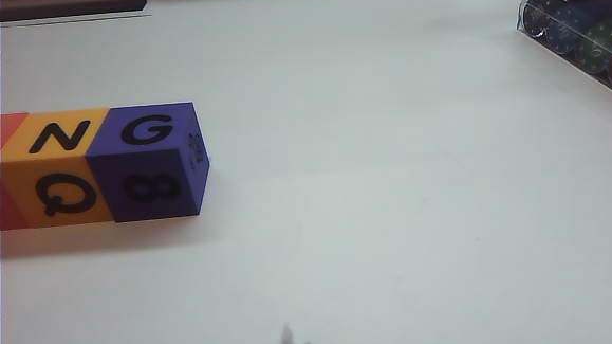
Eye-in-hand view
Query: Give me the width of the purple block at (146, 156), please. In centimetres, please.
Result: I'd estimate 7.0 centimetres.
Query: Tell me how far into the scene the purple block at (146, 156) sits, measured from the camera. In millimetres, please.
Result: Around 267 millimetres.
